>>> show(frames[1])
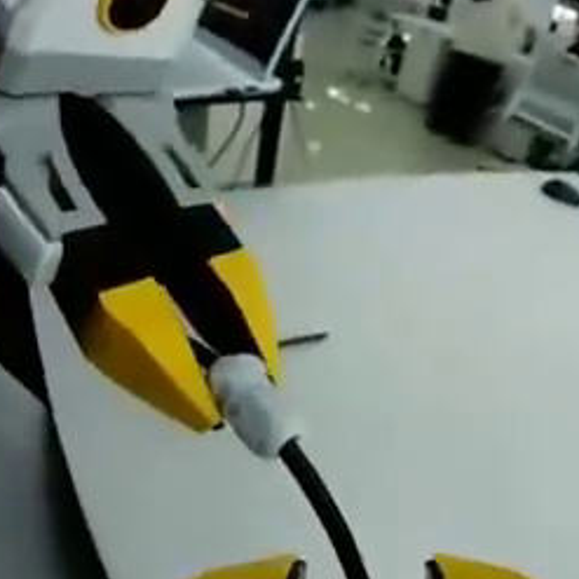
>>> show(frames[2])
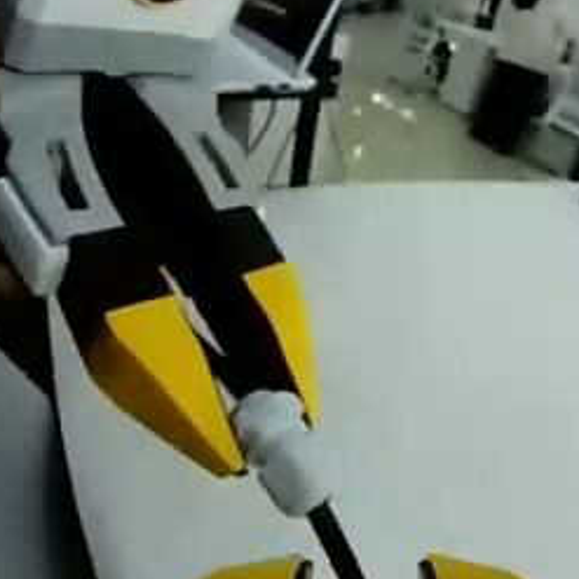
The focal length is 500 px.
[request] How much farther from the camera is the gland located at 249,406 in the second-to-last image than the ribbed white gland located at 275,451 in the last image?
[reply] 2.2 cm
